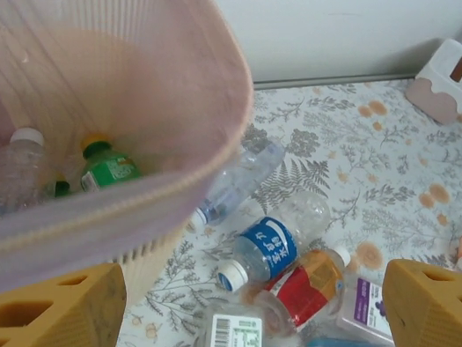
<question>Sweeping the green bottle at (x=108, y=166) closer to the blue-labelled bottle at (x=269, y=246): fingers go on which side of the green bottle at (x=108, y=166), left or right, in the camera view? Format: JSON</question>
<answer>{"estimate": "left"}</answer>
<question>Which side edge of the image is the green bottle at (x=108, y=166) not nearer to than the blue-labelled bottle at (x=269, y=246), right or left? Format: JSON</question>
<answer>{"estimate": "right"}</answer>
